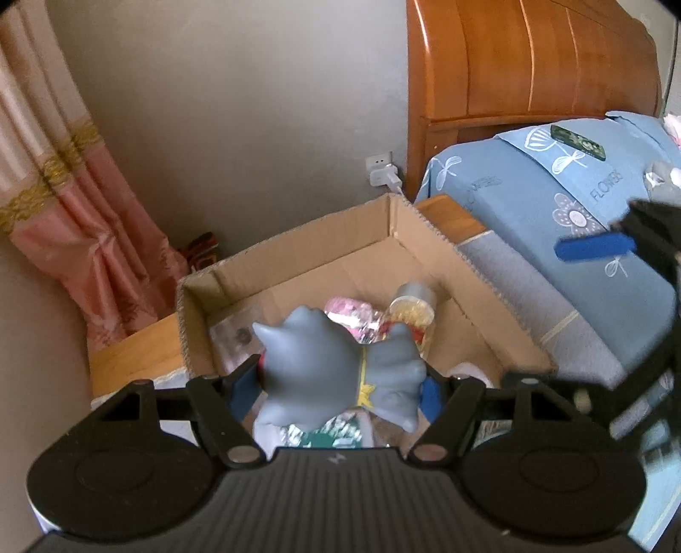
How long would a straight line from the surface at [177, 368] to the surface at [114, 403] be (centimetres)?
26.1 centimetres.

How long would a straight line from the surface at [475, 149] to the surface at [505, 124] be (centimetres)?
15.2 centimetres.

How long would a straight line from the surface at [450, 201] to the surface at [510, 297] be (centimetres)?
17.8 centimetres.

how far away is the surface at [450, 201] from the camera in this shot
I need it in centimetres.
43.2 centimetres.

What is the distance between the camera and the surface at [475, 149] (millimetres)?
686 millimetres.

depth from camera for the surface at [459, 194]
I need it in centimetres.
66.0 centimetres.

